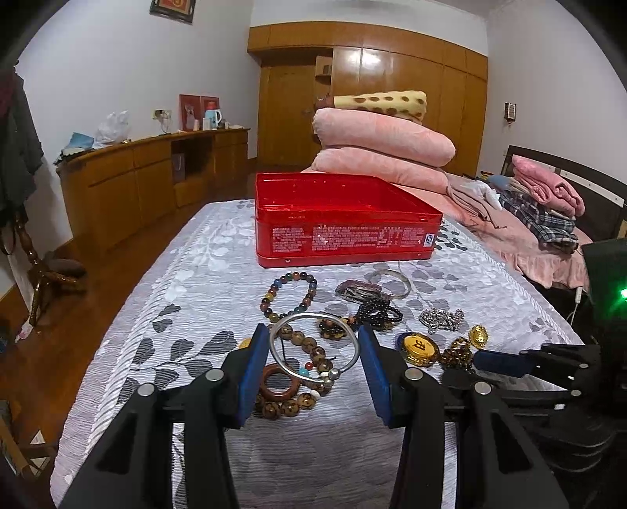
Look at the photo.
distance from camera to the surface at (438,296)? Round it. Say it as you would aloud. twenty-four centimetres
the surface at (236,116) further than 200 centimetres from cam
True or false? true
Compute the depth of the surface at (497,129) in camera coordinates. Round it. Say it as you would aloud. two hundred six centimetres
How far does the surface at (254,100) lie from the point of view of this shot? Round it. Say it as you would aloud. three hundred twelve centimetres
Which has more distance from the camera: the surface at (212,175) or the surface at (132,377)? the surface at (212,175)
